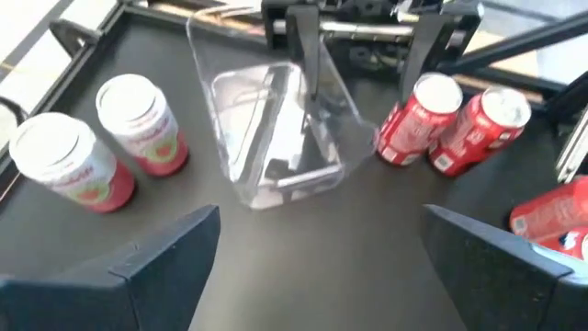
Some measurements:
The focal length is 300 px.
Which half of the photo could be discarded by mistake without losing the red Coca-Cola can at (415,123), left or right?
Left.
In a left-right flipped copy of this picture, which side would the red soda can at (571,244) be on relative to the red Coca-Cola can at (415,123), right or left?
Left.
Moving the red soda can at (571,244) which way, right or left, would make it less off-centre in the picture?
Left.
